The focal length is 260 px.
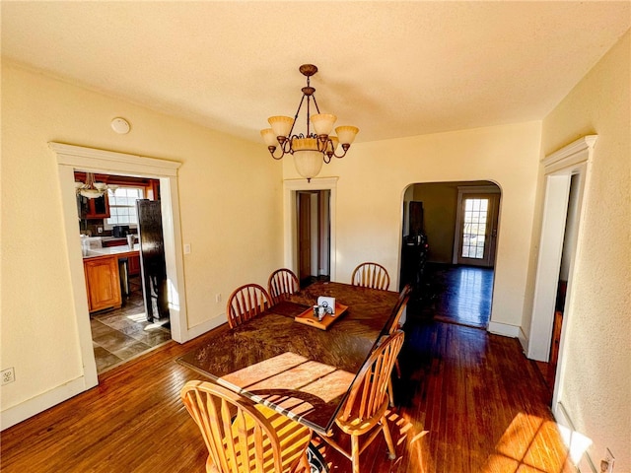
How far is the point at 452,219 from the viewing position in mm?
7496

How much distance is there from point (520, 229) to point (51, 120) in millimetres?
4608

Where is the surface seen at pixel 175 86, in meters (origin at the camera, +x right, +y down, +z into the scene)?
(-1.12, -1.20, 2.11)

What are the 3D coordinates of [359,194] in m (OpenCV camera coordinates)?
(0.66, -0.63, 3.96)

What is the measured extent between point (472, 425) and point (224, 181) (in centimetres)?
353

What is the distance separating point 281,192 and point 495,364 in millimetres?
3692

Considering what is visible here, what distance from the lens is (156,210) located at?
11.3 ft

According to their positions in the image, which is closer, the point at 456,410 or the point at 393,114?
the point at 456,410

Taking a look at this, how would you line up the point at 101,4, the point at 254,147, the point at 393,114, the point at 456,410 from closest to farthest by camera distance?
the point at 101,4 < the point at 456,410 < the point at 393,114 < the point at 254,147

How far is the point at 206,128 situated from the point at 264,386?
2.99 metres

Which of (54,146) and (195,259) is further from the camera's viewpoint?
(195,259)

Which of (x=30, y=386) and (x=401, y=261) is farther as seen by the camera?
(x=401, y=261)

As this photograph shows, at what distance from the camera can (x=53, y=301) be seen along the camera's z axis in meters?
2.09

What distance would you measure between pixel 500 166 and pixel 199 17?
3293mm

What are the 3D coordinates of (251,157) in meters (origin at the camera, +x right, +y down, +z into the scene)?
(-0.94, -1.17, 3.90)

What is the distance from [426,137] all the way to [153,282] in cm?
412

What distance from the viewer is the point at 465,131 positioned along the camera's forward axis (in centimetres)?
323

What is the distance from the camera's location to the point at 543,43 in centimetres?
155

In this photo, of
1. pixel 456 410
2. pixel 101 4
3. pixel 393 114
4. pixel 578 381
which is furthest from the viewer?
pixel 393 114

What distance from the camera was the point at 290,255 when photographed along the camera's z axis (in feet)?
15.3

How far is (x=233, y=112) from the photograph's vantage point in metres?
2.70

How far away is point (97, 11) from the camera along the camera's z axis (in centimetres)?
130

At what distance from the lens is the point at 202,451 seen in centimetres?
174
